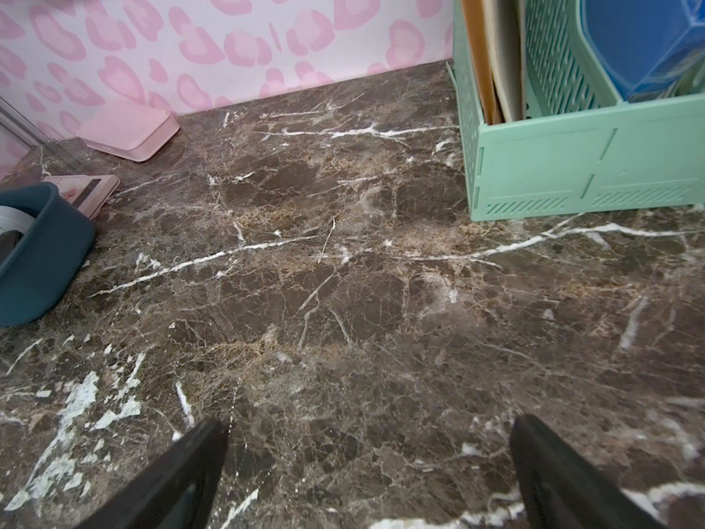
Input: I want the depth gap: how far behind the spot at (542, 412) is the spot at (282, 340)? Give it in meters. Roughly is fine. Return JSON.
Output: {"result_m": 0.07}
Input: Please report the distance between the lens and the flat pink case at (127, 133). Give it in meters. Roughly is fine. Return JSON.
Output: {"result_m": 0.49}
Input: Where along the depth axis is the spot at (345, 307), counting from the camera? Give it in meters. Roughly is fine. Return JSON.
Output: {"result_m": 0.26}
Input: Based on this photo, what's the distance between the storage box at (36, 256) and the flat pink case at (127, 133)? Give it in meters. Roughly is fine. Return JSON.
Output: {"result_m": 0.24}
Input: depth of the spot at (318, 94) relative to the spot at (57, 346), how much more
Give it in meters. Roughly is fine. Return JSON.
Output: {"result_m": 0.12}
Input: Does the camera see the storage box at (36, 256) at a greater distance than the spot at (642, 397)? Return JSON.
Output: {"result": true}
Input: What's the distance between the spot at (345, 307) and the spot at (642, 397)? Give it in meters. Roughly is fine. Return JSON.
Output: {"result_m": 0.21}
